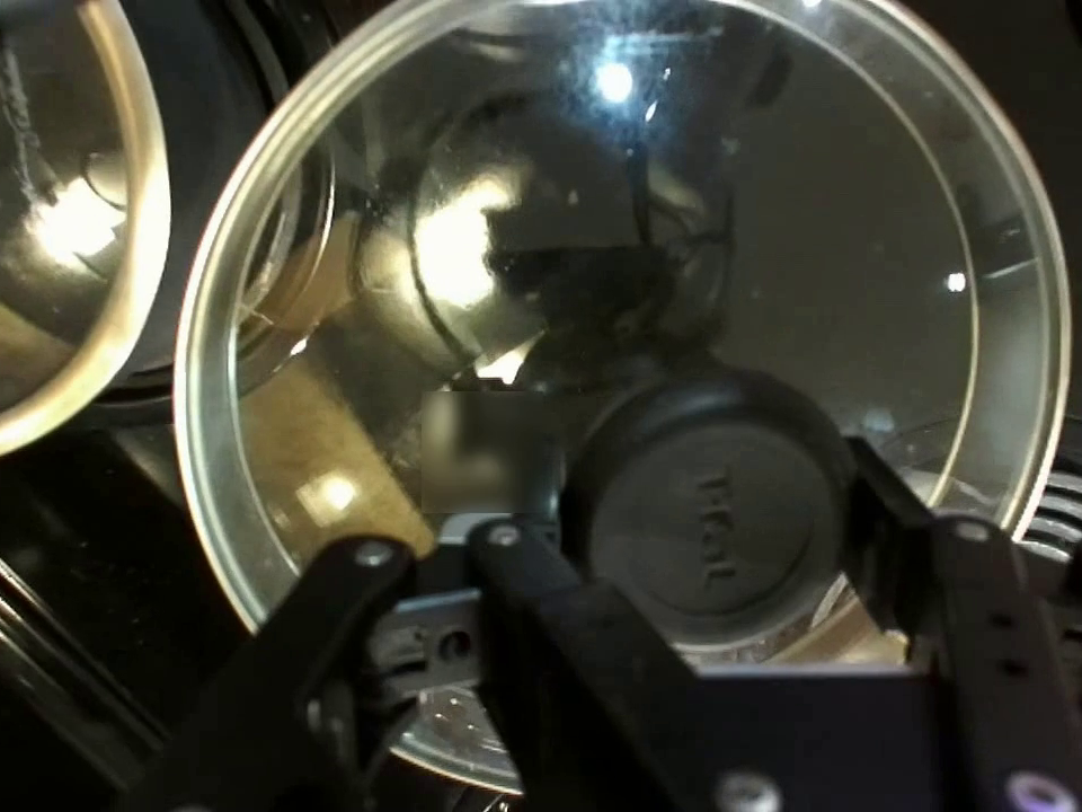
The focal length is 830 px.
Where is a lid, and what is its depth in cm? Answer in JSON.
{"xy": [690, 229], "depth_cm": 21.4}
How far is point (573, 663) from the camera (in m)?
0.089
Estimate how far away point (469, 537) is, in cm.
12.4
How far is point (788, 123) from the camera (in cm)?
20.1
